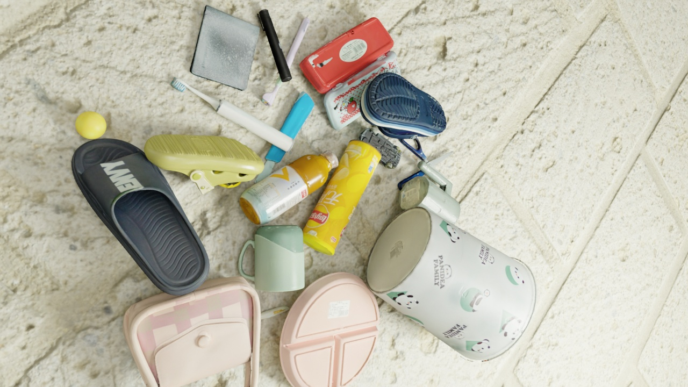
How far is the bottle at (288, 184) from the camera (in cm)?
86.3
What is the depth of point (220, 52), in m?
0.82
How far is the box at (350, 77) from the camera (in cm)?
95.0
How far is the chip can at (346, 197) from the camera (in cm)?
91.3
